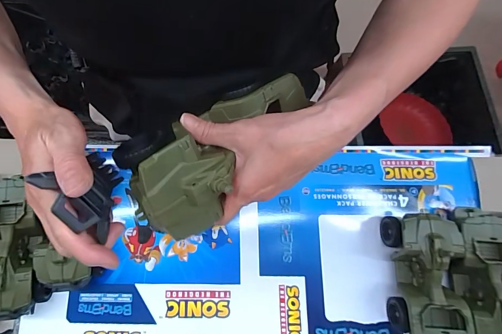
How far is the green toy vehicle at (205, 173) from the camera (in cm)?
26.3
